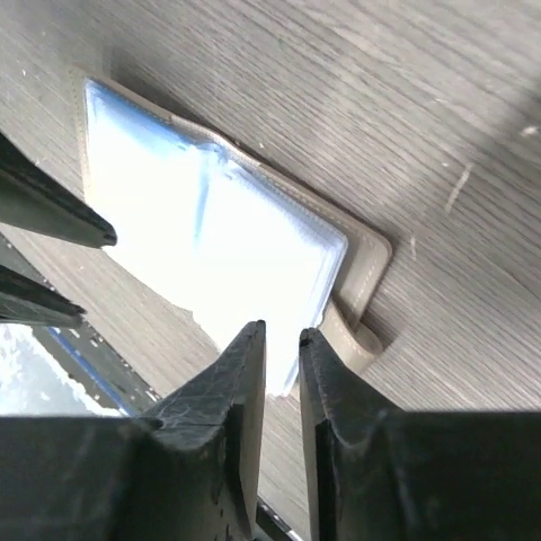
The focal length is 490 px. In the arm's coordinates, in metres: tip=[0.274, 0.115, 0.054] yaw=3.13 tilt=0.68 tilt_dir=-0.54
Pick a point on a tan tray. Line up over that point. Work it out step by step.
Tan tray: pixel (357, 346)
Going straight down, the gripper lands at: (337, 285)
Error right in the image ≈ 0.010 m
Error up in the image ≈ -0.023 m
Image right, in the arm's axes = (cos(yaw), sin(yaw)) = (cos(3.13), sin(3.13)) = (-1.000, 0.012)
Image up, in the arm's axes = (-sin(yaw), cos(yaw)) = (-0.012, -1.000)
Move = error right · image right + error up · image up = 0.010 · (-1.000, 0.012) + (-0.023) · (-0.012, -1.000) = (-0.010, 0.023) m
Goal = tip + move = (0.274, 0.115) + (-0.010, 0.023) = (0.264, 0.138) m
Length of the move = √((-0.010)² + 0.023²) = 0.025 m
Lined up before the move (within 0.02 m)? 0.025 ≥ 0.02, so no
